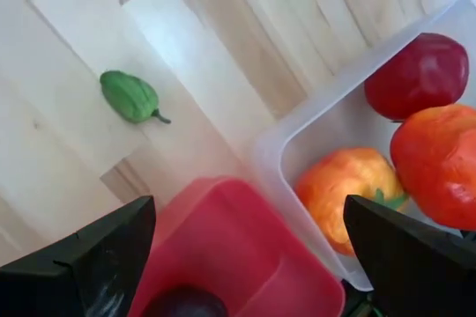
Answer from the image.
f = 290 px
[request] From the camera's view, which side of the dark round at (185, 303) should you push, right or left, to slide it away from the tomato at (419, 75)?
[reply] Right.
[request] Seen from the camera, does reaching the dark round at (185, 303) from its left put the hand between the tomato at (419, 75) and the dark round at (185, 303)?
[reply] No.
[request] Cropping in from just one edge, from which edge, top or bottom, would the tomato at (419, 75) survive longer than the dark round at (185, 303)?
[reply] Bottom.
